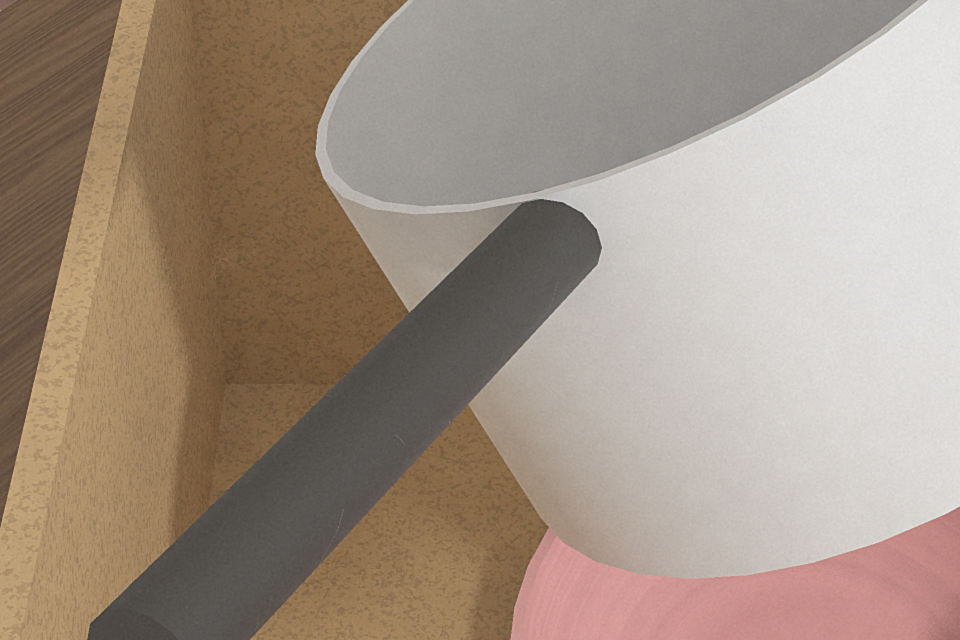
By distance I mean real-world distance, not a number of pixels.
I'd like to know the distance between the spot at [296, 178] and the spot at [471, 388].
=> 15.7 inches
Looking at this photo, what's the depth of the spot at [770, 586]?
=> 26.8 inches
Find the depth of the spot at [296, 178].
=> 35.0 inches
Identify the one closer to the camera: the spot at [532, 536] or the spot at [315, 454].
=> The spot at [315, 454]
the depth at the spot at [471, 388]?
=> 19.6 inches
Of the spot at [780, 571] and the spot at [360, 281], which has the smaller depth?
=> The spot at [780, 571]
